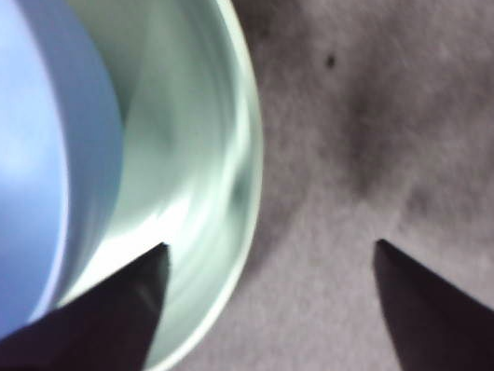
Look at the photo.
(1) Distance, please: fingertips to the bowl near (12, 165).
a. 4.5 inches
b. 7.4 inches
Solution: a. 4.5 inches
